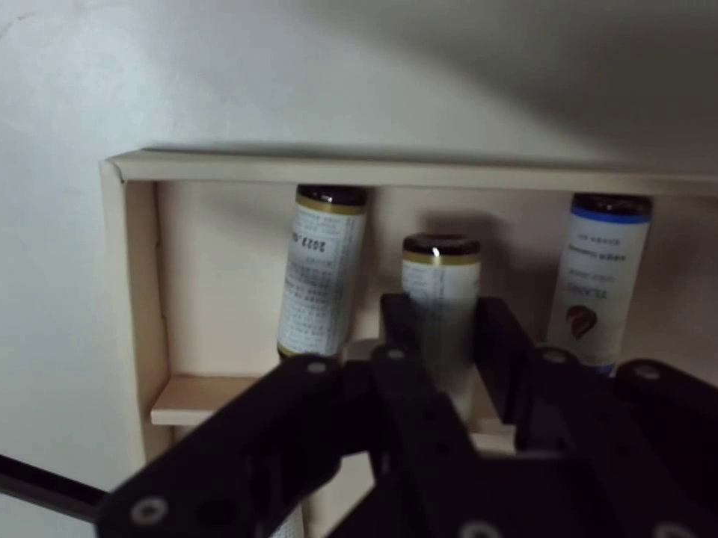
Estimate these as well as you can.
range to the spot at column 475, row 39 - 180 mm
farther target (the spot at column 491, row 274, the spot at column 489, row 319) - the spot at column 491, row 274
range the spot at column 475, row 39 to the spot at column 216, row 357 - 147 mm
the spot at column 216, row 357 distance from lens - 211 mm
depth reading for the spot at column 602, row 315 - 180 mm
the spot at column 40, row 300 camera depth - 204 mm
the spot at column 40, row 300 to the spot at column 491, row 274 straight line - 169 mm
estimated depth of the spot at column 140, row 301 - 184 mm
